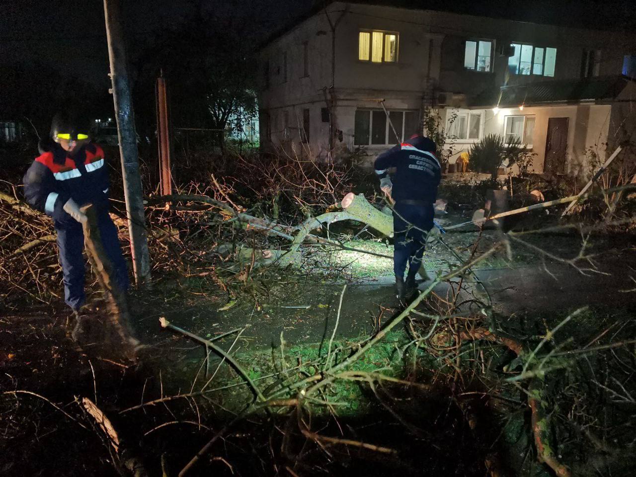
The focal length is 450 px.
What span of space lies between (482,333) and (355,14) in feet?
47.1

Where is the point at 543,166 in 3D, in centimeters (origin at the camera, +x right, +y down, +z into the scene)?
(791, -254, 1566)

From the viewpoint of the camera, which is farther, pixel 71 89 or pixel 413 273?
pixel 71 89

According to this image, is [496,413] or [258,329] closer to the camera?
[496,413]

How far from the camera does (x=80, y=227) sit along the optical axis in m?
4.30

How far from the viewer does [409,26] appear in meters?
16.1

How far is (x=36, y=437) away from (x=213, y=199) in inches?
110

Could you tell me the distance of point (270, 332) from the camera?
410cm

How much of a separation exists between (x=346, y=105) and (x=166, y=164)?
12.0 m

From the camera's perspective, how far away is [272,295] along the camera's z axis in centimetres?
488

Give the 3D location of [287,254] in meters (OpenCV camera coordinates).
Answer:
(-0.37, 0.20, 5.39)

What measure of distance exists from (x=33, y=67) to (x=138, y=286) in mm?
26786

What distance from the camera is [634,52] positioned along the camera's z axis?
778 inches

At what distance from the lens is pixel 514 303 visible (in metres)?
4.83

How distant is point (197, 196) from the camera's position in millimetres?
5004

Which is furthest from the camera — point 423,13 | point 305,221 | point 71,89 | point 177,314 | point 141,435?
point 71,89

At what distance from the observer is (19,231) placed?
5492 mm

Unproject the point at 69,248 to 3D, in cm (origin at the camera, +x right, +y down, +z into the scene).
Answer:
(-236, 10, 424)

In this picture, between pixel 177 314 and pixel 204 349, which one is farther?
pixel 177 314

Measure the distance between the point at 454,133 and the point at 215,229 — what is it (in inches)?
596

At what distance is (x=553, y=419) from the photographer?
128 inches

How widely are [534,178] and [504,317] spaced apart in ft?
27.0

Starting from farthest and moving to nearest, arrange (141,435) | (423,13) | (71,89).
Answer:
(71,89) → (423,13) → (141,435)
